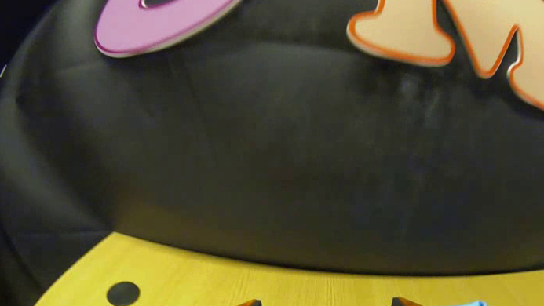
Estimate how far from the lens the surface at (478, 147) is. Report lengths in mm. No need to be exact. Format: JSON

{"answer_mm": 214}

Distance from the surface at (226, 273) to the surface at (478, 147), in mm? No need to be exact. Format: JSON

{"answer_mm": 373}

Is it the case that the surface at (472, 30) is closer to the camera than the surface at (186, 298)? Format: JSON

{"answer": true}

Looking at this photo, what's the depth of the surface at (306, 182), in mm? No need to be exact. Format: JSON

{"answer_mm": 261}

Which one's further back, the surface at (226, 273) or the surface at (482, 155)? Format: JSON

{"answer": "surface at (226, 273)"}

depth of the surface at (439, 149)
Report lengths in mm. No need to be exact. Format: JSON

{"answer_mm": 225}

